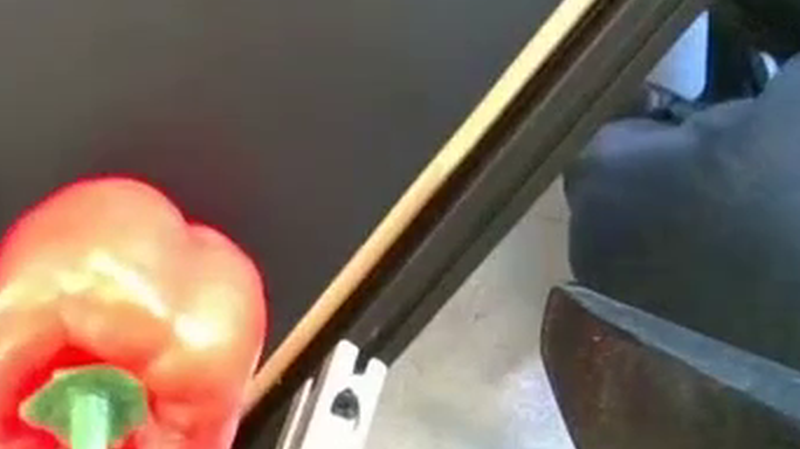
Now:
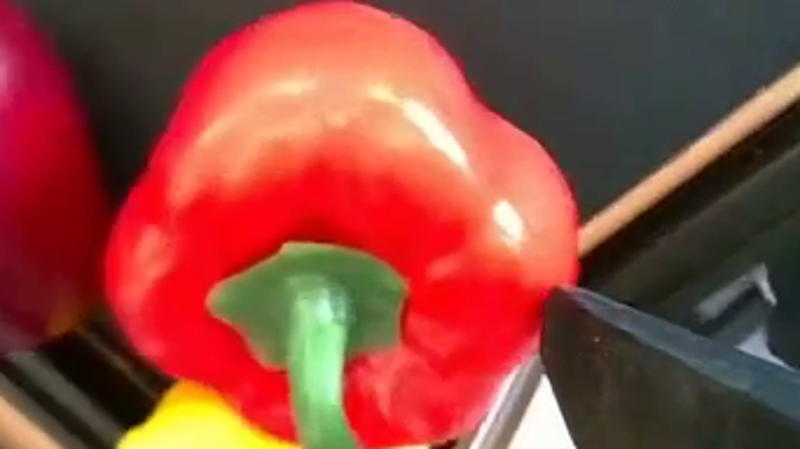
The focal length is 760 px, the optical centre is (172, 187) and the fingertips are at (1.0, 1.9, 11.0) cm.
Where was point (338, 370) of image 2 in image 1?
[104, 447]
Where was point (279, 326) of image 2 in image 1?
[67, 425]
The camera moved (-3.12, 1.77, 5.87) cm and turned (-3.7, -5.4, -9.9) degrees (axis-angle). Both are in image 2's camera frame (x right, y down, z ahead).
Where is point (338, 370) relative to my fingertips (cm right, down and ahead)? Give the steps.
Same point in image 1: (104, 447)
Lens distortion: small
Without the rotation = (104, 447) rotated by (3.7, 5.4, 9.9) degrees = (138, 383)
Disparity in x = 138 − 338 = -200 px
Pixels from centre = 138 − 172 = -34 px
Depth = (focal length × move right − pixels from centre × move ahead) ÷ disparity = (760 × (-3.12) − (-34) × 5.87) ÷ (-200) = (-2371.2 − (-199.58)) ÷ (-200) = -2171.62 ÷ (-200) = 10.9 cm
Right of the camera = (x − centre x) × depth ÷ focal length = (338 − 172) × 10.9 ÷ 760 = 2.4 cm
Down from the camera = (y − centre y) × depth ÷ focal length = (370 − 187) × 10.9 ÷ 760 = 2.6 cm
Offset = (right, down, depth) − fingertips = (2.4, 2.6, 10.9) − (1.0, 1.9, 11.0) = (1.4, 0.7, -0.1) cm
Would closing now pinch that exact spot? yes
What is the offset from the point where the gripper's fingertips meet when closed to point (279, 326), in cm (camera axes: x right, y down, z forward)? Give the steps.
Same point in image 1: (67, 425)
Lens distortion: small
Without the rotation = (67, 425) rotated by (3.7, 5.4, 9.9) degrees = (106, 355)
Disparity in x = 106 − 279 = -173 px
Pixels from centre = 106 − 172 = -66 px
Depth = (focal length × move right − pixels from centre × move ahead) ÷ disparity = (760 × (-3.12) − (-66) × 5.87) ÷ (-173) = (-2371.2 − (-387.42)) ÷ (-173) = -1983.78 ÷ (-173) = 11.5 cm
Right of the camera = (x − centre x) × depth ÷ focal length = (279 − 172) × 11.5 ÷ 760 = 1.6 cm
Down from the camera = (y − centre y) × depth ÷ focal length = (326 − 187) × 11.5 ÷ 760 = 2.1 cm
Offset = (right, down, depth) − fingertips = (1.6, 2.1, 11.5) − (1.0, 1.9, 11.0) = (0.6, 0.2, 0.5) cm
Would closing now pinch that exact spot? yes
